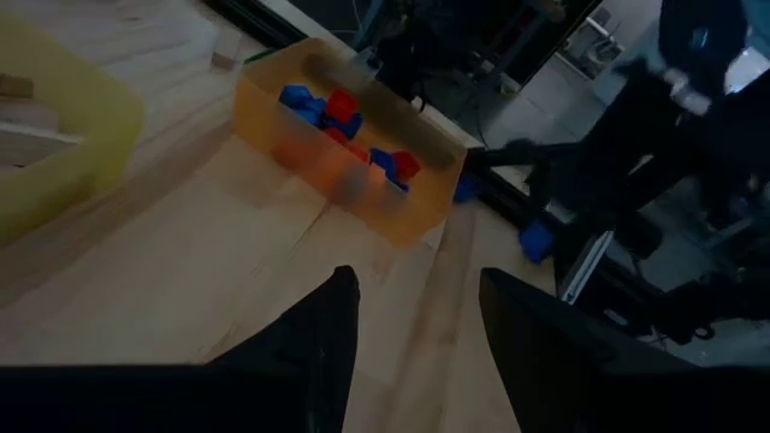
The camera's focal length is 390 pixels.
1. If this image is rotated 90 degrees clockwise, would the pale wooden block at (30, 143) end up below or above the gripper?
above
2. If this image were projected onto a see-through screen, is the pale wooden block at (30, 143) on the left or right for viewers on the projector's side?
left
